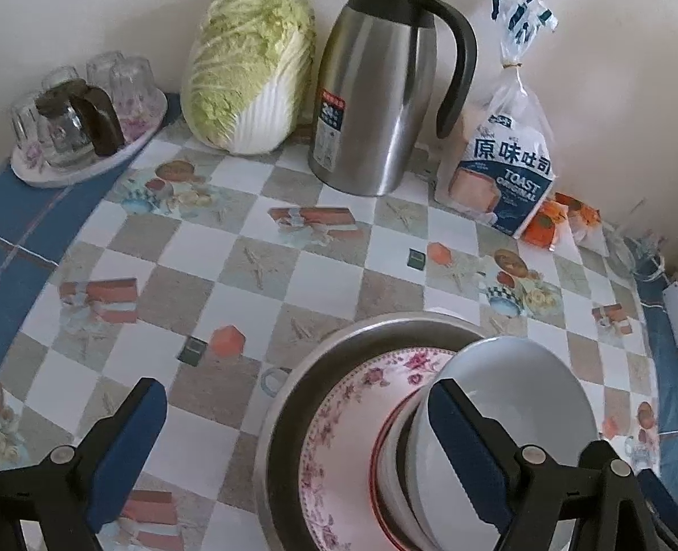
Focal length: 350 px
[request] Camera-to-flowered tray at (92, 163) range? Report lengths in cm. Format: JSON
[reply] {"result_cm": 36.2}
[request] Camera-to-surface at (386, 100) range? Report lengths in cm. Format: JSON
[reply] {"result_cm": 32.3}
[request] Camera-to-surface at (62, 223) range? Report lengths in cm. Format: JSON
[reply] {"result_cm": 31.5}
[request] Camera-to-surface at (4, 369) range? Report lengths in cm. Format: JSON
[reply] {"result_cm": 21.0}
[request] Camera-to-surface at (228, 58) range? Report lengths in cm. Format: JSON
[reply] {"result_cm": 28.8}
